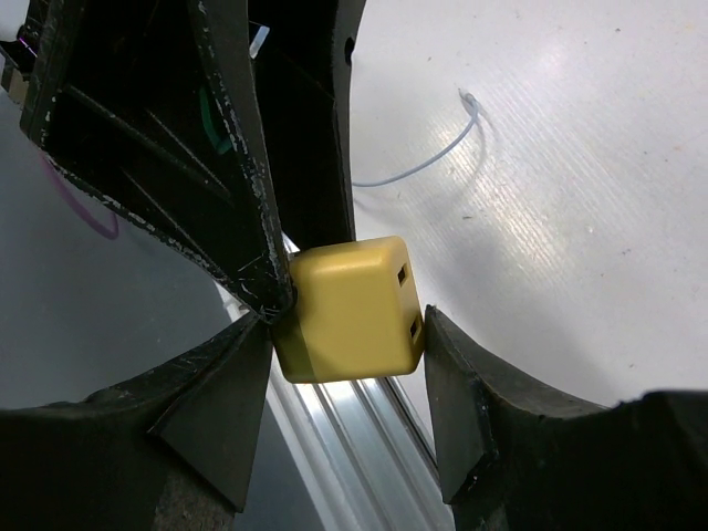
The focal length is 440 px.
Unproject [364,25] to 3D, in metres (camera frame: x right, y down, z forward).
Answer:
(0.002, -0.223, 0.406)

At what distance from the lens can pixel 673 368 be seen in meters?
0.265

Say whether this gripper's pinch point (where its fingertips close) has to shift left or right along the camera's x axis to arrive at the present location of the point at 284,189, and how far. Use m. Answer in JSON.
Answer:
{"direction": "left", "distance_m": 0.023}

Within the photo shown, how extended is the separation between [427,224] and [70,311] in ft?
1.255

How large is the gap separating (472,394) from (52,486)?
63 millimetres

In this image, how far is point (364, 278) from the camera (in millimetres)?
123

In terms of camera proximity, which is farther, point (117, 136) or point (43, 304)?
point (43, 304)

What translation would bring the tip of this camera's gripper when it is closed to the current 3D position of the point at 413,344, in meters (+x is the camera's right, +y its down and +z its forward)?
(0.020, 0.006, -0.019)

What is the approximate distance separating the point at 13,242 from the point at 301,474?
17.56 inches

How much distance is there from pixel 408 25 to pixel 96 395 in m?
0.403

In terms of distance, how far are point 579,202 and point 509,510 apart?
0.934 ft

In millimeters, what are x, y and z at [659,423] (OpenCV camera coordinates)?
(24, 13, 34)

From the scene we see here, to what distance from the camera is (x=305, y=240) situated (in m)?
0.163

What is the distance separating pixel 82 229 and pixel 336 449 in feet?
1.217

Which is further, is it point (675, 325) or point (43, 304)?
point (43, 304)

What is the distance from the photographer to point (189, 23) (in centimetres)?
10.2

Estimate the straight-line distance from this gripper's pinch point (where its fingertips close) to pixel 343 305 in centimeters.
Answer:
2.3

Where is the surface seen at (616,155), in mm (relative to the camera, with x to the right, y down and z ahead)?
(180, -76, 305)

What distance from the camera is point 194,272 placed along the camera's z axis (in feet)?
1.337

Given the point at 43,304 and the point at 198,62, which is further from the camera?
the point at 43,304

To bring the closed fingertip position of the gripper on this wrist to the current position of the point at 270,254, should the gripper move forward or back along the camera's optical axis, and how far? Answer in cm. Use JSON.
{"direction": "back", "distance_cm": 3.1}

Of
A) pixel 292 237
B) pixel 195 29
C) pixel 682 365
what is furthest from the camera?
pixel 682 365

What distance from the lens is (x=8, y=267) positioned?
0.501m

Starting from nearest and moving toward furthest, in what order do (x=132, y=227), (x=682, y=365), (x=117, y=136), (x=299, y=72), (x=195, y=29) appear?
(x=195, y=29)
(x=117, y=136)
(x=299, y=72)
(x=682, y=365)
(x=132, y=227)

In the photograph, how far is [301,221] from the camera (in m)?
0.161

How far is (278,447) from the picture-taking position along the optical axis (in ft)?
1.116

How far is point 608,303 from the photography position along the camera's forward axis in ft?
0.937
